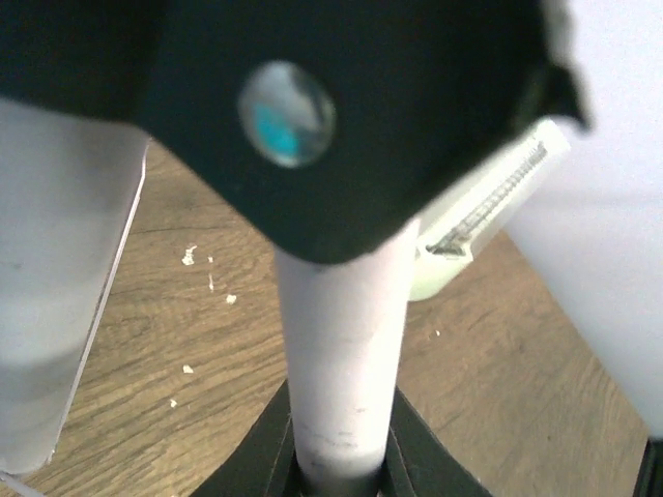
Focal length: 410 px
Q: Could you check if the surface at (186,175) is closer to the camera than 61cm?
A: yep
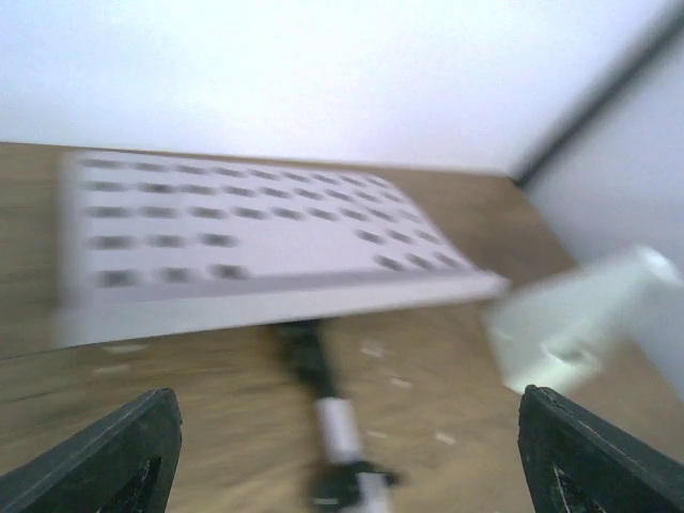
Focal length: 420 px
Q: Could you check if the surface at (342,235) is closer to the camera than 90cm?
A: yep
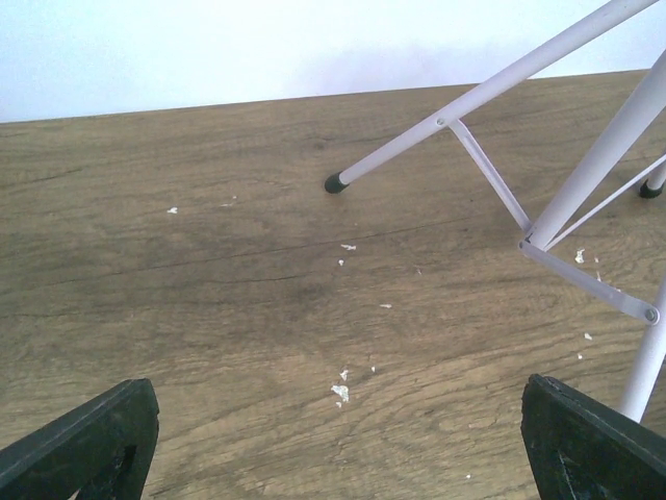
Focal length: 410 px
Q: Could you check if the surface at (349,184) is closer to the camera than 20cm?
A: nope
